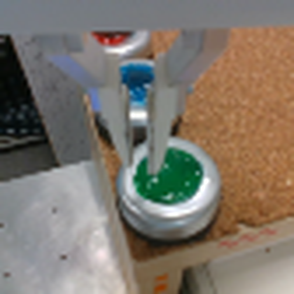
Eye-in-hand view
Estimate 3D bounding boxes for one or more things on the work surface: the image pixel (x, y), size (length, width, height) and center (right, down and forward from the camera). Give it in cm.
green and silver button: [180, 201]; [6.4, 6.1, 3.9]; [1.4, 3.1, 24.4] cm

